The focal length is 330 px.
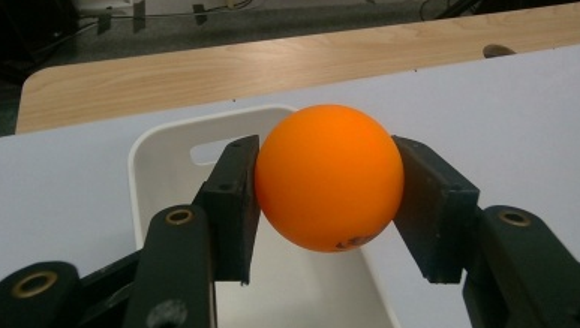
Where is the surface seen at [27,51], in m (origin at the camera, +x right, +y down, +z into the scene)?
(-0.941, -0.404, 1.156)

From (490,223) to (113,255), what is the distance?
0.235 meters

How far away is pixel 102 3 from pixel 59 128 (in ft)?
4.946

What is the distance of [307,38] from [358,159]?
0.356m

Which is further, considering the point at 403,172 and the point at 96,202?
the point at 96,202

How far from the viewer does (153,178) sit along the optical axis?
7.29 inches

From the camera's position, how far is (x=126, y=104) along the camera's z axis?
0.319m

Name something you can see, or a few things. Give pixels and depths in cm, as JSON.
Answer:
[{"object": "orange ball", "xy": [330, 178], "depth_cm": 7.9}]

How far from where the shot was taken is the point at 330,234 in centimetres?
8.2

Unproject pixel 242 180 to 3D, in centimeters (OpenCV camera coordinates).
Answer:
(-1.2, 0.4, 8.1)

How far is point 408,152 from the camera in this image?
0.300 feet

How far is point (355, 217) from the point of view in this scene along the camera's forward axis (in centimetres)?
8.0

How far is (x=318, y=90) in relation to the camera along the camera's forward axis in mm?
329

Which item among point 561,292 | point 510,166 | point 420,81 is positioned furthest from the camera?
point 420,81

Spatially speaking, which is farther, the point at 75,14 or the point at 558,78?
the point at 75,14

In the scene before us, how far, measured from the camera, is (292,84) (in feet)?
1.172

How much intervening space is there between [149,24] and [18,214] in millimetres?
1391

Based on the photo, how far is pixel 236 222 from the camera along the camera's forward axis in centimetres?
7.6
